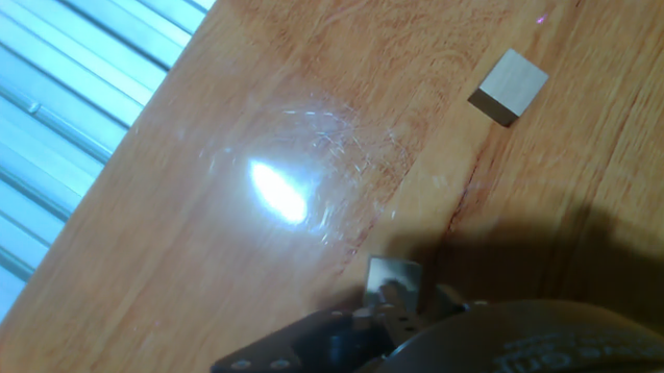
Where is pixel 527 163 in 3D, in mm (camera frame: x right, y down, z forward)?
(126, -15, 303)

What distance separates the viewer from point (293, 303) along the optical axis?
300 millimetres

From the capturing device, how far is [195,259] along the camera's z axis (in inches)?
11.92

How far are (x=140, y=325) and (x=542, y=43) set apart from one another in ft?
1.035

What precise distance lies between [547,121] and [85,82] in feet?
0.989

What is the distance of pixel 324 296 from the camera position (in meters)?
0.300

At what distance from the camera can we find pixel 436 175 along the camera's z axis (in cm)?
30.3

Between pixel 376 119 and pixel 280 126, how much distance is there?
2.46 inches

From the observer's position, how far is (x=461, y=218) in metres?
0.302

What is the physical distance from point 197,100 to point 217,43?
0.130 ft

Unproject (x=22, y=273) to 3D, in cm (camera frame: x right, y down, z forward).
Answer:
(-19.9, 5.6, 30.6)

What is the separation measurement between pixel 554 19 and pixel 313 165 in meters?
0.183

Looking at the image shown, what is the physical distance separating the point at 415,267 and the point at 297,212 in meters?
0.083

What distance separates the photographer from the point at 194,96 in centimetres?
30.9

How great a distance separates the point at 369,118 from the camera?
1.003 ft

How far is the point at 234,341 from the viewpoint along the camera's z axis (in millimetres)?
300

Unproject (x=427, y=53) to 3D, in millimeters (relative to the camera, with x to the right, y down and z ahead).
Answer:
(62, -87, 307)

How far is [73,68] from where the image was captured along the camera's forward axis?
0.313 metres
